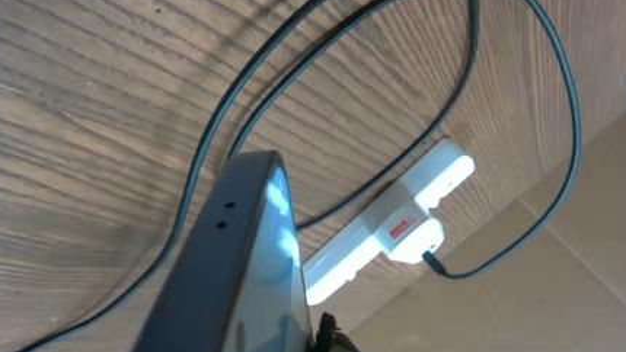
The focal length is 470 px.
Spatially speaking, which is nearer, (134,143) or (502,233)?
(134,143)

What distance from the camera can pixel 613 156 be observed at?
2.377ft

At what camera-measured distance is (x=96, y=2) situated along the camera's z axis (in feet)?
0.519

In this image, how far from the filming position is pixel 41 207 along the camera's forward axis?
0.210 meters

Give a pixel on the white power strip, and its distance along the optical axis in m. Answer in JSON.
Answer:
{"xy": [393, 220], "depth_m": 0.409}

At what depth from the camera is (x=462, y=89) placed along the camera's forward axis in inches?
14.33

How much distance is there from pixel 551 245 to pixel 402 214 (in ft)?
1.404

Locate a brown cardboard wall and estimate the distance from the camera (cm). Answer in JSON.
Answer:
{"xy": [617, 303], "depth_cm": 67.6}

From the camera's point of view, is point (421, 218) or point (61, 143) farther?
point (421, 218)

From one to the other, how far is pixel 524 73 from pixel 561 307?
432 millimetres

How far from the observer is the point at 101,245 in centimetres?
25.7

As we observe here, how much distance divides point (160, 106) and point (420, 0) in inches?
5.91

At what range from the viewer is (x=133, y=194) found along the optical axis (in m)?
0.241

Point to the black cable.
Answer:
(473, 32)

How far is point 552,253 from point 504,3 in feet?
1.708

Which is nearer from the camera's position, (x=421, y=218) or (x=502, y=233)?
(x=421, y=218)

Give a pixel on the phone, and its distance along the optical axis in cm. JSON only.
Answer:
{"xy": [217, 285], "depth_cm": 5.0}

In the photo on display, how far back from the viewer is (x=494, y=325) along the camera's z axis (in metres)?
0.734

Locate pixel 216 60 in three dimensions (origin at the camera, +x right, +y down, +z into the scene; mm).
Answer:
(-43, -52, 209)

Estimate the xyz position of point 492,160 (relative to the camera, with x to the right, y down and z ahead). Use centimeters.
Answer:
(19.9, -1.7, 54.8)

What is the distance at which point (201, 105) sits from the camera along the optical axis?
22.3 cm
